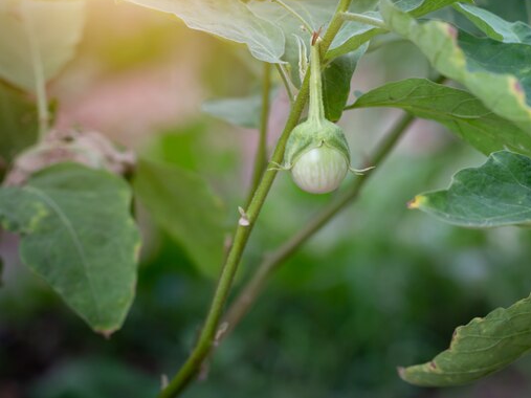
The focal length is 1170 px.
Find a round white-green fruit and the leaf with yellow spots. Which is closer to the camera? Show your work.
Round white-green fruit: at (319, 170), depth ~ 59.3 cm
Leaf with yellow spots: at (514, 86), depth ~ 51.6 cm
Depths: 51.6 < 59.3
Closer: leaf with yellow spots
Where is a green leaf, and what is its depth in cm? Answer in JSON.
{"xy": [247, 15], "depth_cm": 62.7}
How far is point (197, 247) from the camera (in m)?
0.929
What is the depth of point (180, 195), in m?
0.903
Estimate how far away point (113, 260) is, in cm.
75.7
